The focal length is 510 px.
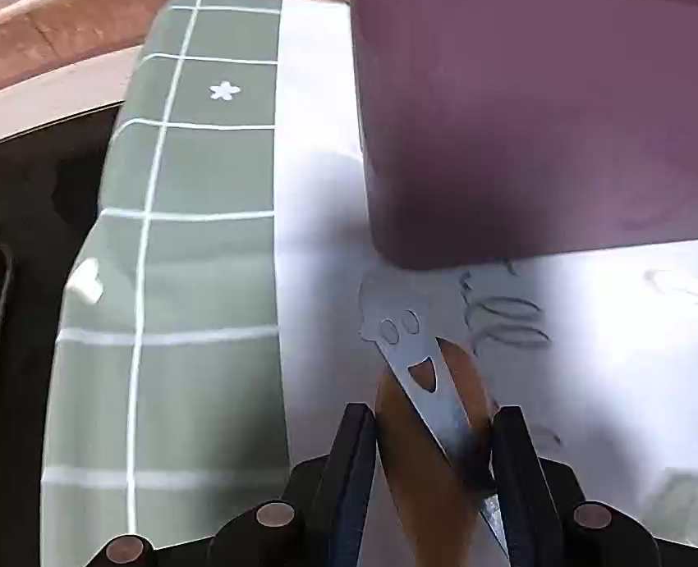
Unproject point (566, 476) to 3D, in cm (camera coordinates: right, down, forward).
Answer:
(4.1, 3.8, 8.6)

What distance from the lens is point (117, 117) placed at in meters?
0.230

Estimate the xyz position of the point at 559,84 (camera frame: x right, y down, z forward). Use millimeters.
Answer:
(50, -50, 109)

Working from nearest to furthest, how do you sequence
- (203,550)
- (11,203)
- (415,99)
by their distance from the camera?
(203,550), (415,99), (11,203)

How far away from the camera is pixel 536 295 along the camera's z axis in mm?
165

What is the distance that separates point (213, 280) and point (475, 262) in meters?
0.092

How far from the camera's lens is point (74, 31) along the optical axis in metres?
0.263

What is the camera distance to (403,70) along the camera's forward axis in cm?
10.8

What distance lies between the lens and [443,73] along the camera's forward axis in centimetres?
10.7

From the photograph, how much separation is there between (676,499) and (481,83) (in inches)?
5.35

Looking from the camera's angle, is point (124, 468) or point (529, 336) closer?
point (124, 468)

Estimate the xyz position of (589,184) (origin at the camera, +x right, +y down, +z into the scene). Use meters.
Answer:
(0.073, -0.031, 0.140)

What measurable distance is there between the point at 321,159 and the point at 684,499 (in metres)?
0.184

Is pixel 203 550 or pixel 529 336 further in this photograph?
pixel 529 336

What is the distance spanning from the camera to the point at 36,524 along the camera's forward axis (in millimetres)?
129

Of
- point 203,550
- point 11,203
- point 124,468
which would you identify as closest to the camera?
point 203,550

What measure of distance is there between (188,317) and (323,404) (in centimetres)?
5.5

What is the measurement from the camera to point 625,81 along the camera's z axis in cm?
10.8

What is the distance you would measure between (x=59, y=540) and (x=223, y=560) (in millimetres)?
90

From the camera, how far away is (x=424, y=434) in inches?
4.65

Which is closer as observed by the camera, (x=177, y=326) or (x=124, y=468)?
(x=124, y=468)

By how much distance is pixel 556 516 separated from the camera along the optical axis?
0.073 meters
